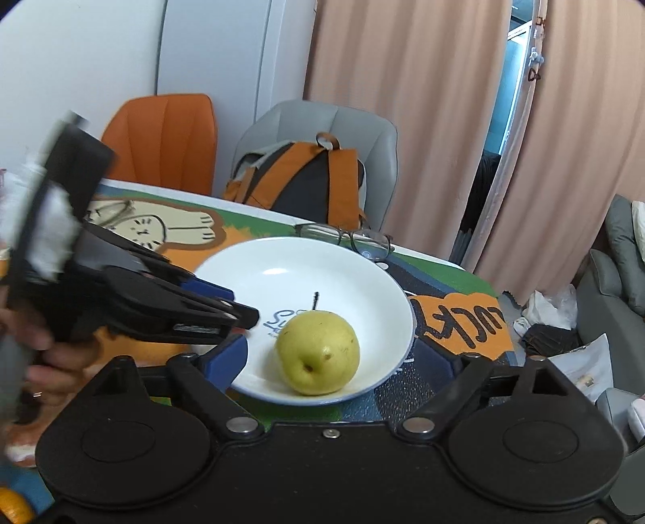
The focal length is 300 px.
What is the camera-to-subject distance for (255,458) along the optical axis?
0.05m

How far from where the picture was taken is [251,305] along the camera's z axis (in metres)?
0.28

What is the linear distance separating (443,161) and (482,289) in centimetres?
110.9

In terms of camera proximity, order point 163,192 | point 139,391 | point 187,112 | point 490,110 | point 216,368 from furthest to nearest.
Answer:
point 490,110 > point 187,112 > point 163,192 > point 216,368 > point 139,391

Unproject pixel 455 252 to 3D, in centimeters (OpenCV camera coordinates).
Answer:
(70.4, -7.6, 159.3)

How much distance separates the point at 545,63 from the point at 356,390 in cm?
157.4

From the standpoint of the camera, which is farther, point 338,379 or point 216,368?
point 338,379

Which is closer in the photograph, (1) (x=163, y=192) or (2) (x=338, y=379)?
(2) (x=338, y=379)

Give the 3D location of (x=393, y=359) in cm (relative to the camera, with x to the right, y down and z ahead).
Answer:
(4.8, 7.1, 21.8)

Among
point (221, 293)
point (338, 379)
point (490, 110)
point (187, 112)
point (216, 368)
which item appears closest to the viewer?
point (216, 368)

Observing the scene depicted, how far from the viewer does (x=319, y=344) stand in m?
0.18

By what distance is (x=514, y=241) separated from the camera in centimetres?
140.5

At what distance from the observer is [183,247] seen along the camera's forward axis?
0.35m

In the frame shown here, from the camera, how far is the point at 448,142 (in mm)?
1254

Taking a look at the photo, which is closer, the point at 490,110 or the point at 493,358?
the point at 493,358

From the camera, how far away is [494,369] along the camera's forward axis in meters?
0.08

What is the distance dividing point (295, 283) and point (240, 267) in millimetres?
60

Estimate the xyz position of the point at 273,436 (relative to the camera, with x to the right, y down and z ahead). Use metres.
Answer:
(-0.012, 0.035, 0.054)

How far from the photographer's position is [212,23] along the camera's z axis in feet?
2.50

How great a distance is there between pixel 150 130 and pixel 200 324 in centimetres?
107.7

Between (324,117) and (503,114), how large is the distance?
984 millimetres

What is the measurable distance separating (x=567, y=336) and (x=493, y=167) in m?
1.00

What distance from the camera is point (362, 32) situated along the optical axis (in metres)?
1.07
